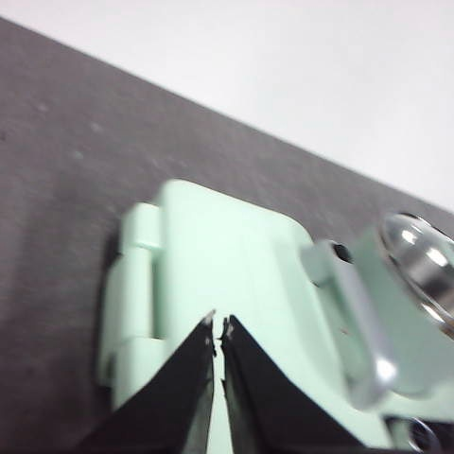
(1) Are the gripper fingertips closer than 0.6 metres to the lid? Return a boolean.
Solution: True
